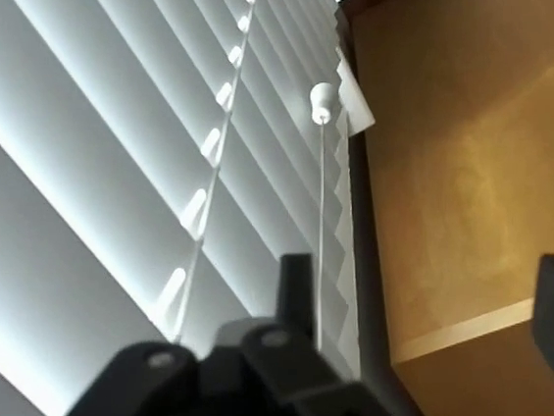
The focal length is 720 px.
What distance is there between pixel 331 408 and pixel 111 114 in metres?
0.130

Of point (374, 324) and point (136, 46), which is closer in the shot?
point (136, 46)

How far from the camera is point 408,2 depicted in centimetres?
115.8

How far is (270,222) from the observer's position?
28.7 cm

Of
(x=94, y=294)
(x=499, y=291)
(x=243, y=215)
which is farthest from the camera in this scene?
(x=499, y=291)

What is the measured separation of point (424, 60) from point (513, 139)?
0.262 metres

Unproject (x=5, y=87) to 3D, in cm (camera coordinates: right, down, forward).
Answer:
(-6.1, -2.7, 16.4)

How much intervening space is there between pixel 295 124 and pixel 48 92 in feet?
0.713

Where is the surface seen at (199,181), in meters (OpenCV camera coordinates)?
(-0.026, -0.009, 0.240)

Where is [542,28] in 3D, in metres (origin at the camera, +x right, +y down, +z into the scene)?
(0.334, -0.225, 0.904)

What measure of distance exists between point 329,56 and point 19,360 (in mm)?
447

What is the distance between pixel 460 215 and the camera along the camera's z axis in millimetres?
731

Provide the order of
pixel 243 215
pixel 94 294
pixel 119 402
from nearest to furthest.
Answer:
pixel 119 402
pixel 94 294
pixel 243 215

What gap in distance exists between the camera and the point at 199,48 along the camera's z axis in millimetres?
289

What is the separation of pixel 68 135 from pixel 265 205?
121 mm

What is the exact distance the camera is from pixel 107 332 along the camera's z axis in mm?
167

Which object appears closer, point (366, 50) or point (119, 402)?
point (119, 402)

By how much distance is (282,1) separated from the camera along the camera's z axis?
1.544 ft

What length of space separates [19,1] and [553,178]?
61.9 centimetres

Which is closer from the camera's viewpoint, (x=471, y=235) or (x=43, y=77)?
(x=43, y=77)

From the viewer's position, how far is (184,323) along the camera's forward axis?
0.198 m

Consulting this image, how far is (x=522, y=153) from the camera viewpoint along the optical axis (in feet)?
2.468

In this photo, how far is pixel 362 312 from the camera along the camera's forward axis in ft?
2.101
